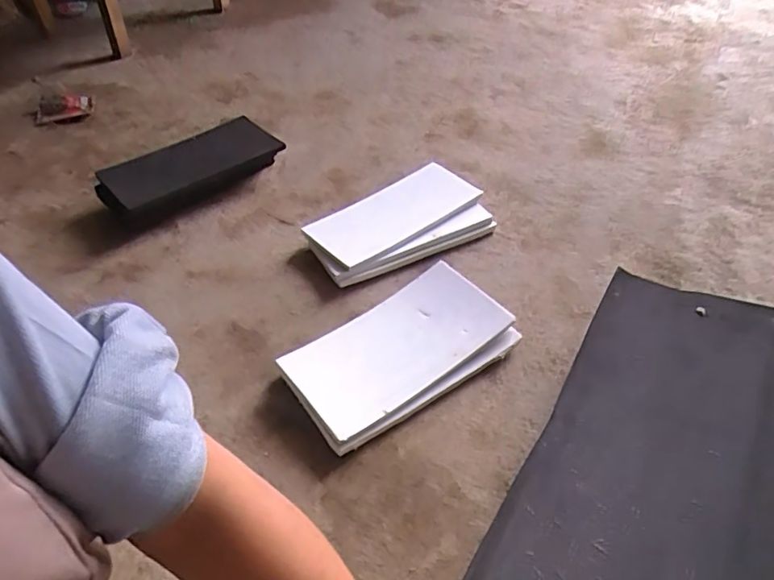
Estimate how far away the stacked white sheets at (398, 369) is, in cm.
69.4
